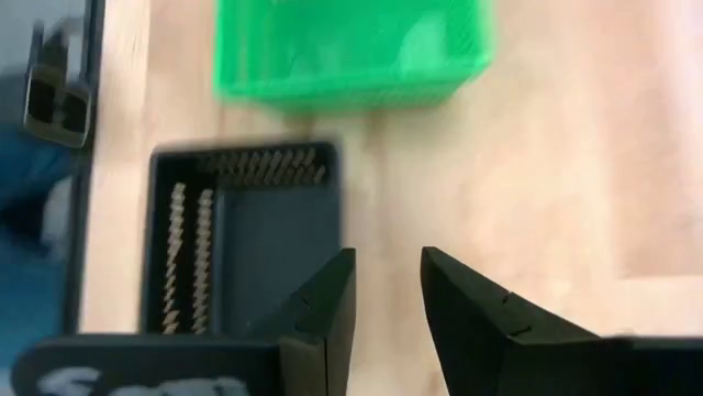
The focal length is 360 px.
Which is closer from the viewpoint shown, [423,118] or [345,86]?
[345,86]

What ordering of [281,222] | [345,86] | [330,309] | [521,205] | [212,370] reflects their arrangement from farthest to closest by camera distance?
[281,222], [521,205], [345,86], [330,309], [212,370]

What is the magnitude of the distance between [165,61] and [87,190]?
0.393ft

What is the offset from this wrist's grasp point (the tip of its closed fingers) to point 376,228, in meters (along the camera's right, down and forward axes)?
(0.005, 0.000, 0.125)

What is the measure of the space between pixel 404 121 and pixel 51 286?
0.293 meters

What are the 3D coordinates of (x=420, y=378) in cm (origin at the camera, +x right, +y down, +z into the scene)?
(4.1, 10.9, 21.5)

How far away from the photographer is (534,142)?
0.739ft

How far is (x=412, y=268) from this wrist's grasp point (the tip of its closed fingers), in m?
0.123

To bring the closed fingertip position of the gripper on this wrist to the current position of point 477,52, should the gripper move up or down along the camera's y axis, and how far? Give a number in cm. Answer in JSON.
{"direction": "up", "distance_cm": 9.6}

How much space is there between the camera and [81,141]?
0.271 metres

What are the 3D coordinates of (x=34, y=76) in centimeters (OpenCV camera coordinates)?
(-22.0, -8.5, 24.3)

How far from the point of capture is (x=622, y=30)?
226mm

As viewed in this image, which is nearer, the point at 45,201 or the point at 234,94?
the point at 234,94

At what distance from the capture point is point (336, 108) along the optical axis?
24.1 centimetres

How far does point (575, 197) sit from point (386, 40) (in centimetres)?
16.2

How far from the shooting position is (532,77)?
0.761 ft

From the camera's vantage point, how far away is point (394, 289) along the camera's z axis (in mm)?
226

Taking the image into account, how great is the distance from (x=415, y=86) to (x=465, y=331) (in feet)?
0.521

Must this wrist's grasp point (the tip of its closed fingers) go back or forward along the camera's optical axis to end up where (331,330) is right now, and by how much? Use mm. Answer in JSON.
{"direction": "back", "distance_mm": 49}

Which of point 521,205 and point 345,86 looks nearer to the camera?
point 345,86

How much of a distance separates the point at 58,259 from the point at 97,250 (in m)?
0.035

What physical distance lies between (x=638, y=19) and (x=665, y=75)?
0.041 m

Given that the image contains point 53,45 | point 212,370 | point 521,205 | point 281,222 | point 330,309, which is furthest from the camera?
point 53,45

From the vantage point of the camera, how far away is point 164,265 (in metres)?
0.207

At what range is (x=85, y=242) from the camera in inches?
10.59

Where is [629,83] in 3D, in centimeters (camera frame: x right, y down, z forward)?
(17.4, -7.3, 22.1)

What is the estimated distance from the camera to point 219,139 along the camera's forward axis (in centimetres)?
26.5
